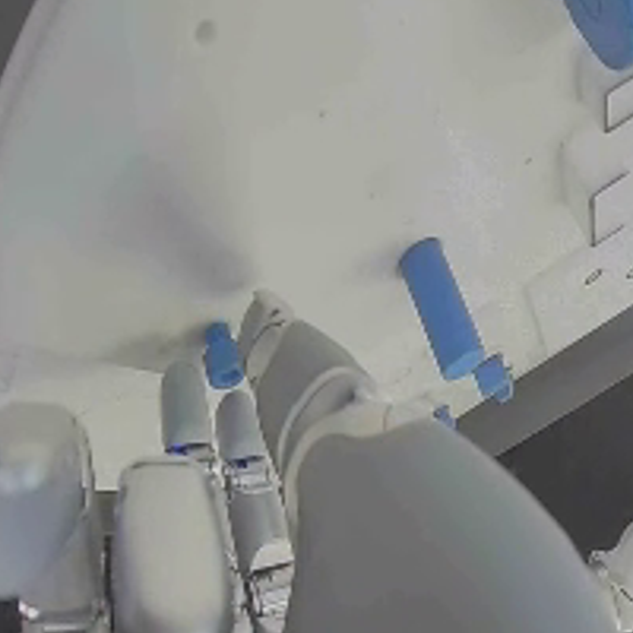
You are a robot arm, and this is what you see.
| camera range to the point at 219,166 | 11.7 centimeters |
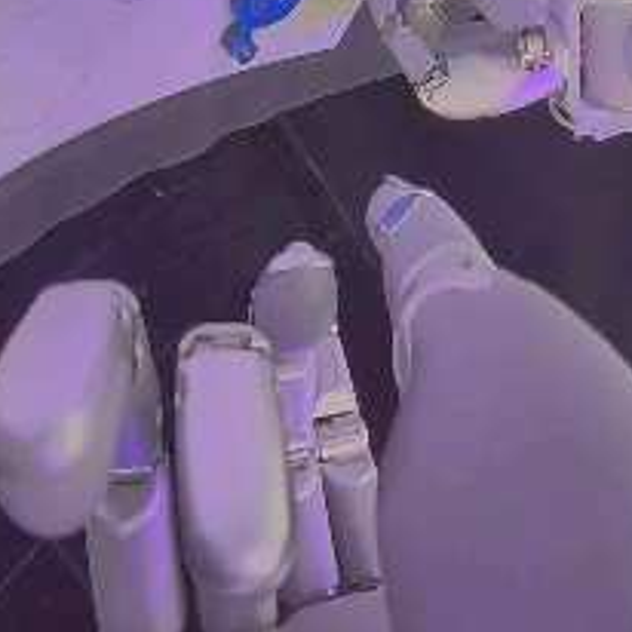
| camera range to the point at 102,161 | 29.0 centimeters |
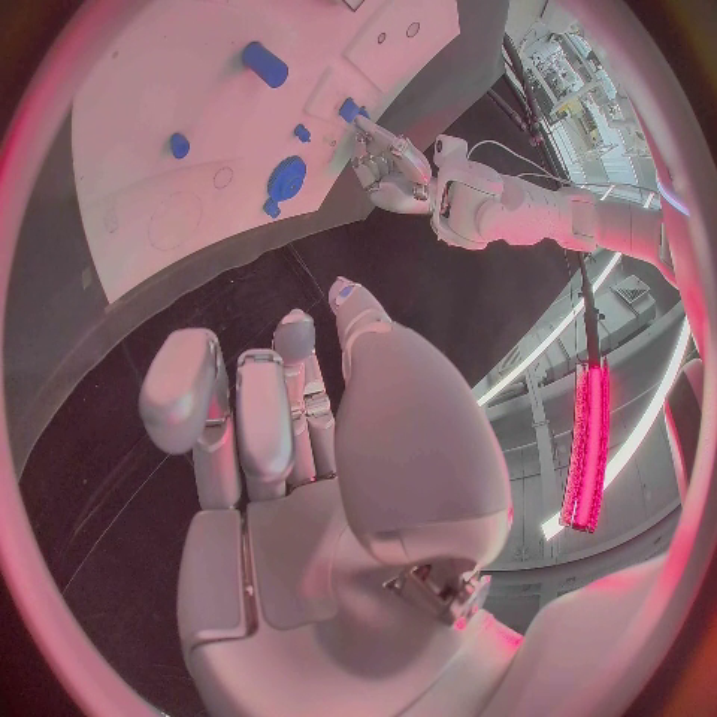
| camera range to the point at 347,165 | 33.0 centimeters |
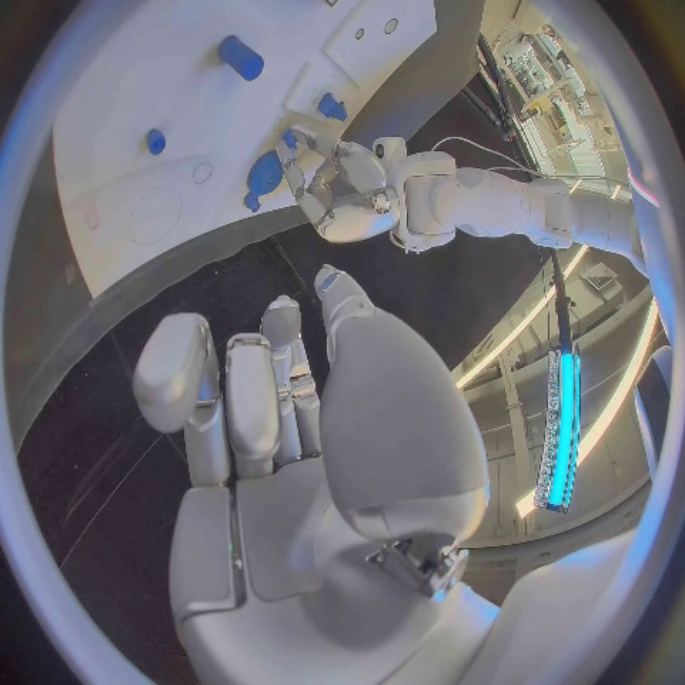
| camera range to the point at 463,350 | 103.7 centimeters |
